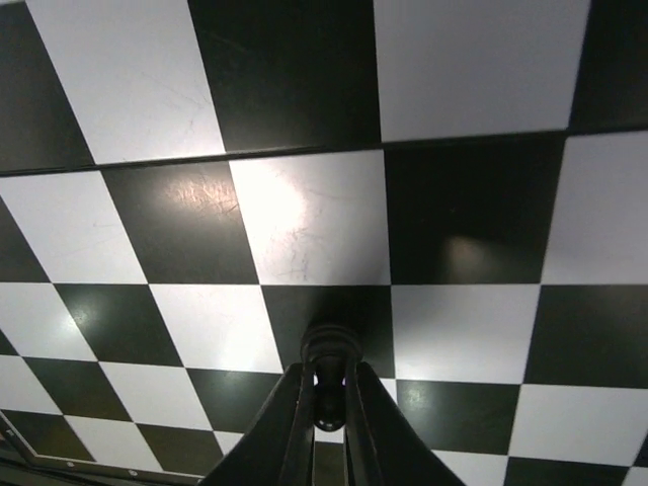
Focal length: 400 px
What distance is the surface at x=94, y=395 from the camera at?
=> About 0.139m.
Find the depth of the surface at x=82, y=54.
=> About 0.075m.
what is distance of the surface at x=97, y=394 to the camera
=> About 0.138m.
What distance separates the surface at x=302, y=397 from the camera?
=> About 0.075m.
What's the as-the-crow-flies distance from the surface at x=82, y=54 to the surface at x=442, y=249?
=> About 0.082m.
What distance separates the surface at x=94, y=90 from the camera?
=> About 0.079m.
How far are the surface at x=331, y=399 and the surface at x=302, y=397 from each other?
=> About 0.015m.
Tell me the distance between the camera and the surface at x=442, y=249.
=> About 0.084m.
